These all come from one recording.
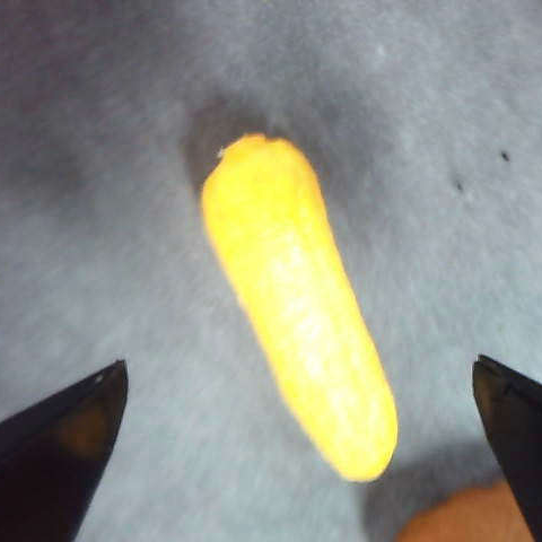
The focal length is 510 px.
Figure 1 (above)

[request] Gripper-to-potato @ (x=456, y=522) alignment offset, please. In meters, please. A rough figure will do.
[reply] 0.07 m to the right, 0.11 m down.
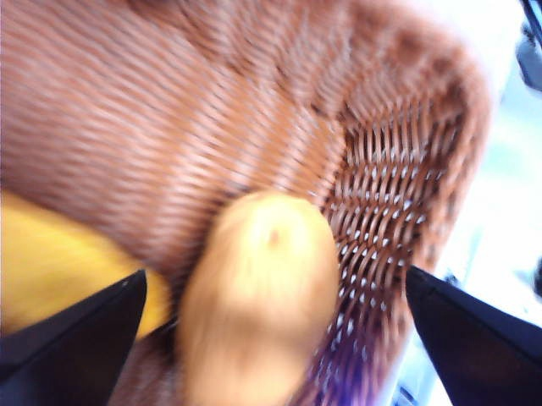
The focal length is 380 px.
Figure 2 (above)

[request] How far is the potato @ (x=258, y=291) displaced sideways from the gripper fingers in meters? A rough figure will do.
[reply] 0.01 m to the left.
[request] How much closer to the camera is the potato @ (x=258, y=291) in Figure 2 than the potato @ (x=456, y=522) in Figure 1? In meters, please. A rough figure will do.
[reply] 0.04 m.
